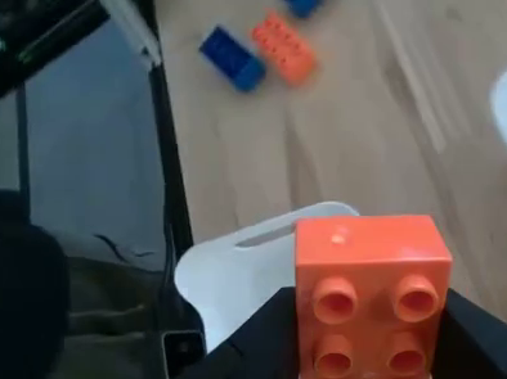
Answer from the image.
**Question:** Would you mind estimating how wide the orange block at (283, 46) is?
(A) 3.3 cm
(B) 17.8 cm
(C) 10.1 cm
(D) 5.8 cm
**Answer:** (A) 3.3 cm

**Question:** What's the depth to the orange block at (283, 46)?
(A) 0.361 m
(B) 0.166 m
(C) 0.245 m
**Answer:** (A) 0.361 m

